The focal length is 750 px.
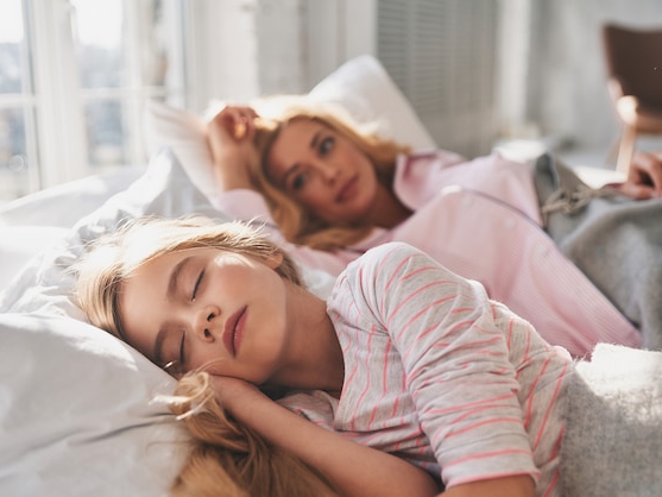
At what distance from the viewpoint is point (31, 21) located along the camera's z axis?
2038 mm

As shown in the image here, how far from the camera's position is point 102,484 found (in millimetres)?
748

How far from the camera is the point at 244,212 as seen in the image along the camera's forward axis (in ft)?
4.97

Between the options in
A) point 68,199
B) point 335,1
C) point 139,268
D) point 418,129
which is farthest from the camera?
point 335,1

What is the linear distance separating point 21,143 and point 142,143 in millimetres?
402

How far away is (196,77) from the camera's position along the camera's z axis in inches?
100

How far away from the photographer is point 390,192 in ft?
6.33

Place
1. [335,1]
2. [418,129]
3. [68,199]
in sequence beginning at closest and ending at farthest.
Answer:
1. [68,199]
2. [418,129]
3. [335,1]

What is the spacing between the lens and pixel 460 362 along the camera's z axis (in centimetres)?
79

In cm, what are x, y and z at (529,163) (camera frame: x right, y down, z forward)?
(47, -20, 177)

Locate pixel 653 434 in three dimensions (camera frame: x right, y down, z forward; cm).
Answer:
(33, 19, 77)

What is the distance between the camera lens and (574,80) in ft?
20.3

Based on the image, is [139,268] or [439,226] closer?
[139,268]

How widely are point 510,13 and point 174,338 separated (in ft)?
18.9

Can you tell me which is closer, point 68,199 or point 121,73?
point 68,199

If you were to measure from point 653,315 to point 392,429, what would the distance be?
0.67m

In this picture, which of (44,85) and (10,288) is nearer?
(10,288)

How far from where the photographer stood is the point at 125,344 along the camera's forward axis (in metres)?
0.90

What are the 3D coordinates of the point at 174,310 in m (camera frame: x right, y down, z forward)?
(-0.20, 0.08, 0.94)

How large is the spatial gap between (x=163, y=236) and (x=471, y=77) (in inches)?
127

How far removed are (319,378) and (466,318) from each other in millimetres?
264

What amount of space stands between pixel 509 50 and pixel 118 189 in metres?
5.31

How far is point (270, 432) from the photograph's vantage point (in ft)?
2.86
